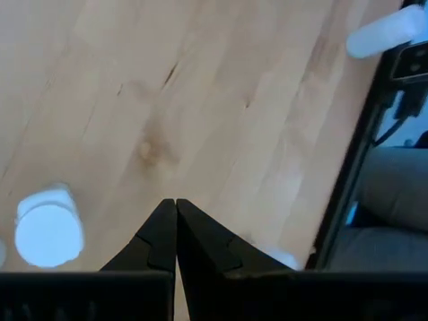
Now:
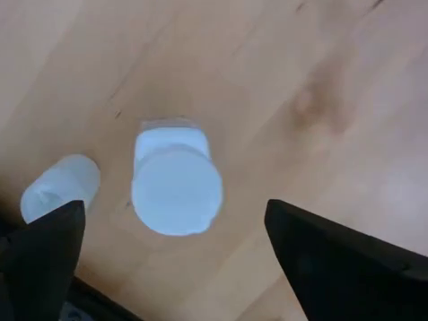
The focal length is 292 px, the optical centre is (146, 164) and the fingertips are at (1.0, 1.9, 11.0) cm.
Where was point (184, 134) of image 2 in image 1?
[49, 195]
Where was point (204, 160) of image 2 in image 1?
[63, 210]
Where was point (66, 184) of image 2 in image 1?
out of view
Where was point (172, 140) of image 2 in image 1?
[42, 200]
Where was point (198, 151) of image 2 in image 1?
[59, 204]
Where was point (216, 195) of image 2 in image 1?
[79, 233]
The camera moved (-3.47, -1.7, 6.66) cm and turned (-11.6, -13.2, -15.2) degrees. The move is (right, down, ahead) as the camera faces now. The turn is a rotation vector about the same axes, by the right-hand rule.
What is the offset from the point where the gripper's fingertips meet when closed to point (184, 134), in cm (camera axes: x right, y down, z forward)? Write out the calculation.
In image 1: (49, 195)
Lens distortion: small
Corrected for the turn = (49, 195) rotated by (11.6, 13.2, 15.2) degrees = (122, 119)
Disparity in x = 122 − 184 = -62 px
Pixels from centre = 122 − 146 = -24 px
Depth = (focal length × move right − pixels from centre × move ahead) / disparity = (292 × (-3.47) − (-24) × 6.66) / (-62) = (-1013.24 − (-159.84)) / (-62) = -853.4 / (-62) = 13.8 cm
Right of the camera = (x − centre x) × depth / focal length = (184 − 146) × 13.8 / 292 = 1.8 cm
Down from the camera = (y − centre y) × depth / focal length = (134 − 164) × 13.8 / 292 = -1.4 cm
Offset = (right, down, depth) − fingertips = (1.8, -1.4, 13.8) − (1.0, 1.9, 11.0) = (0.8, -3.3, 2.8) cm
Is that point where the fingertips would close? no
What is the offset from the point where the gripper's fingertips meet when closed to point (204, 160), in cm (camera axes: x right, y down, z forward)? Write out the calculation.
In image 1: (63, 210)
Lens distortion: small
Corrected for the turn = (63, 210) rotated by (11.6, 13.2, 15.2) degrees = (131, 137)
Disparity in x = 131 − 204 = -73 px
Pixels from centre = 131 − 146 = -15 px
Depth = (focal length × move right − pixels from centre × move ahead) / disparity = (292 × (-3.47) − (-15) × 6.66) / (-73) = (-1013.24 − (-99.9)) / (-73) = -913.34 / (-73) = 12.5 cm
Right of the camera = (x − centre x) × depth / focal length = (204 − 146) × 12.5 / 292 = 2.5 cm
Down from the camera = (y − centre y) × depth / focal length = (160 − 164) × 12.5 / 292 = -0.2 cm
Offset = (right, down, depth) − fingertips = (2.5, -0.2, 12.5) − (1.0, 1.9, 11.0) = (1.5, -2.1, 1.5) cm
Is that point where the fingertips would close? no
